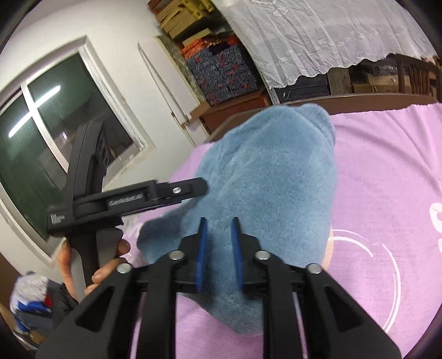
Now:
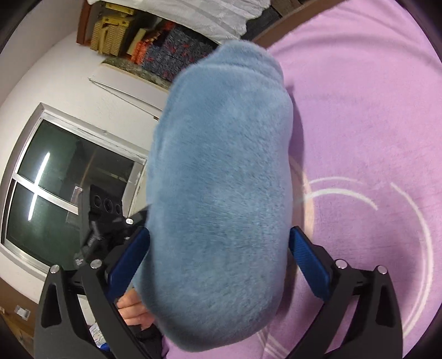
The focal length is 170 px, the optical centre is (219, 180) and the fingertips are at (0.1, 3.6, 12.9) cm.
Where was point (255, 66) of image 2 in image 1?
[326, 134]
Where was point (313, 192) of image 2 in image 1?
[334, 236]
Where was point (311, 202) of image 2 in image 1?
[332, 242]
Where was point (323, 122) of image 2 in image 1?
[351, 194]
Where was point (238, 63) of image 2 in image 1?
[318, 126]
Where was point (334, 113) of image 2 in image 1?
[360, 191]
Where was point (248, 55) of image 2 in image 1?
[324, 123]
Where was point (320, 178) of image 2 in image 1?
[341, 229]
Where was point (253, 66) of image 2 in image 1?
[325, 133]
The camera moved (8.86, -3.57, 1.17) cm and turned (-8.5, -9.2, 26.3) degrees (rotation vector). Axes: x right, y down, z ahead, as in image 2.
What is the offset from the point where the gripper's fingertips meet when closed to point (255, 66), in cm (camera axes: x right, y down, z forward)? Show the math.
Same point in image 1: (326, 134)
Lens distortion: too large to triangulate
Depth by eye ≈ 13.0 cm
Right of the camera ≈ 3.4 cm
Down from the camera ≈ -10.7 cm
Offset = (right, down, depth) - fingertips = (3.4, -10.7, 13.0) - (0.1, 3.6, 12.9) = (3.3, -14.3, 0.1) cm
If I closed now, would that point be between the fingertips? no
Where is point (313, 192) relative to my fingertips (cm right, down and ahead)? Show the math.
Same point in image 1: (334, 236)
Lens distortion: too large to triangulate
Depth by eye ≈ 11.8 cm
Right of the camera ≈ 7.3 cm
Down from the camera ≈ 0.9 cm
Offset = (right, down, depth) - fingertips = (7.3, 0.9, 11.8) - (0.1, 3.6, 12.9) = (7.2, -2.7, -1.1) cm
If I closed now, would that point be between the fingertips? no
